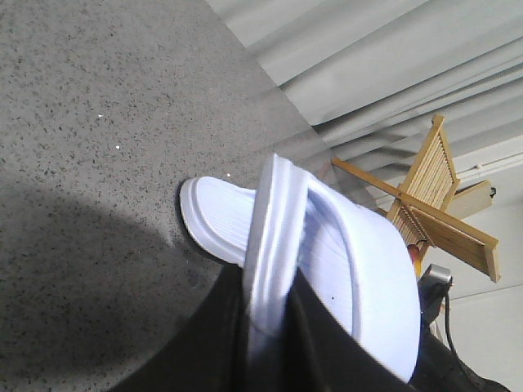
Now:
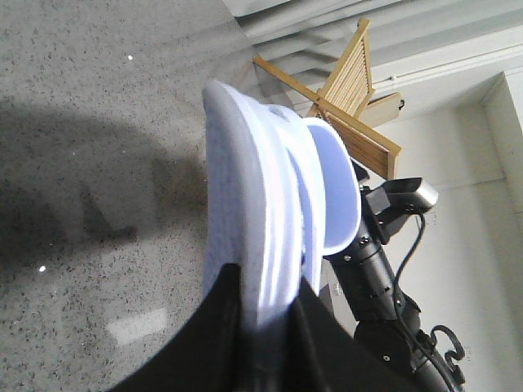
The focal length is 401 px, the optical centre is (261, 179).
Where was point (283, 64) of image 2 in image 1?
[360, 163]
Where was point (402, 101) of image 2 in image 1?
[493, 189]
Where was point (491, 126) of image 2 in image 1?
out of view
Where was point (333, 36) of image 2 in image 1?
[408, 133]
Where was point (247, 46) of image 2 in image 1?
[325, 150]
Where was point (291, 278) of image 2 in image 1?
moved
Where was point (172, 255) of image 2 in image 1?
hidden
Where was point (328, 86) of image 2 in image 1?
[409, 180]
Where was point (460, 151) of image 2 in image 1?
out of view
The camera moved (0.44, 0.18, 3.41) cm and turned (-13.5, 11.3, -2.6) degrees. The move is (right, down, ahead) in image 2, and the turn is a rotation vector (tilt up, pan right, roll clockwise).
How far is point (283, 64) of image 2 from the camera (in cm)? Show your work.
Match in image 1: (360, 163)
Lens distortion: small
With the camera's turn undone = (360, 163) rotated by (13.5, -11.3, 2.6) degrees = (284, 70)
Parallax in y = 70 - 64 = 6 px, too small to triangulate
Depth by eye ≈ 111.9 cm
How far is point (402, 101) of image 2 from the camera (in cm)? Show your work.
Match in image 1: (493, 189)
Lens distortion: small
With the camera's turn undone = (493, 189) rotated by (13.5, -11.3, 2.6) degrees = (401, 105)
Parallax in y = 105 - 101 = 4 px, too small to triangulate
Depth by eye ≈ 148.9 cm
